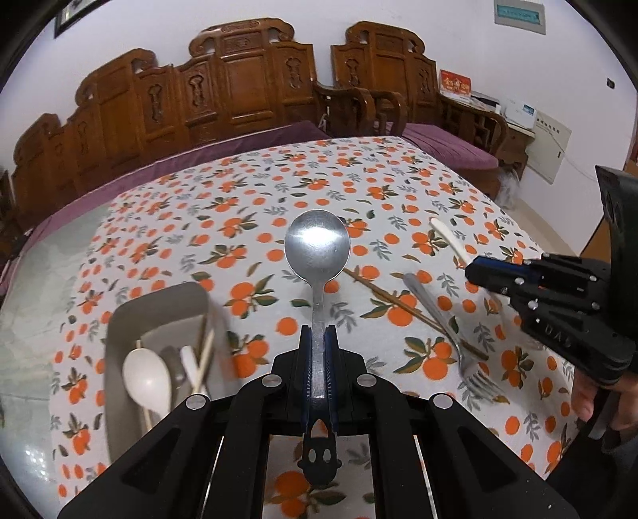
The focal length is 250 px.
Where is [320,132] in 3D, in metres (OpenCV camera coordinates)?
(0.010, -0.611, 0.960)

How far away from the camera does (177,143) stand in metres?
0.934

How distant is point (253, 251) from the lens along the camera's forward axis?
1.021 feet

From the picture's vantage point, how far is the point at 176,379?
0.194 m

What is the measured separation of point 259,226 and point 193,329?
0.178 meters

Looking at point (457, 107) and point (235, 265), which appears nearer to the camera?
point (235, 265)

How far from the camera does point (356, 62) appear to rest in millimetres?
951

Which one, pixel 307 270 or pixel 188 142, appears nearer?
pixel 307 270

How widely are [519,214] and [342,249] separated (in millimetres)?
1810

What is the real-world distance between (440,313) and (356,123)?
0.759 m

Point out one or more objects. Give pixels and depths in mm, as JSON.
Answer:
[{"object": "pale chopstick", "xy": [205, 355], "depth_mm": 199}, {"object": "brown chopstick", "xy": [399, 304], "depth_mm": 253}, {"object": "metal fork", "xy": [451, 331], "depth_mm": 228}, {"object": "carved wooden bench", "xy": [223, 88], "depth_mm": 869}, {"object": "tablecloth", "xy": [279, 180], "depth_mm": 443}, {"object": "white spoon", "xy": [146, 379], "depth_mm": 168}]

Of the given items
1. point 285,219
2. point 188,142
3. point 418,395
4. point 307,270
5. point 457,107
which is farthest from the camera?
point 457,107

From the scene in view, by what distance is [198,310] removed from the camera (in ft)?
0.767

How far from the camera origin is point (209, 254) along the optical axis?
0.311m

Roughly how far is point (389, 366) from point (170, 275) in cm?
28.6

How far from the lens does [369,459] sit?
15.3 centimetres

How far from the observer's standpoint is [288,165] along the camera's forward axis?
490 millimetres

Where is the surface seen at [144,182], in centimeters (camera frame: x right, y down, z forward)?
(-70.7, -36.4, 76.7)
